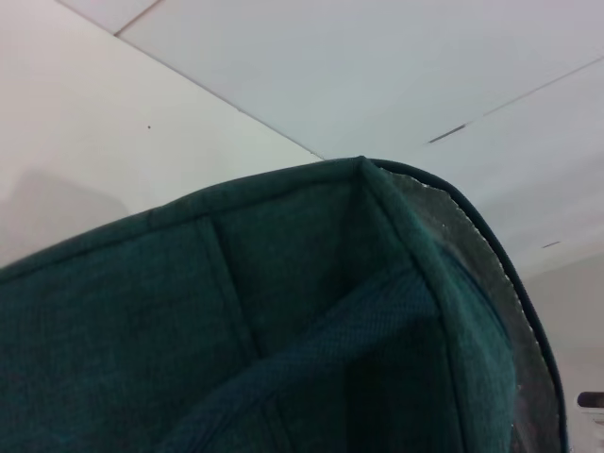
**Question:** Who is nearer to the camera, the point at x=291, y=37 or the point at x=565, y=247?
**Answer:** point at x=291, y=37

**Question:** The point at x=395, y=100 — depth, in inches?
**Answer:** 21.6

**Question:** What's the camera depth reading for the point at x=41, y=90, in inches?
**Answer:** 12.3

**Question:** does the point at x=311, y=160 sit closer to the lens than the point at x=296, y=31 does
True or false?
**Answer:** False

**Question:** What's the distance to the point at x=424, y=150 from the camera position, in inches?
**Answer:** 26.1

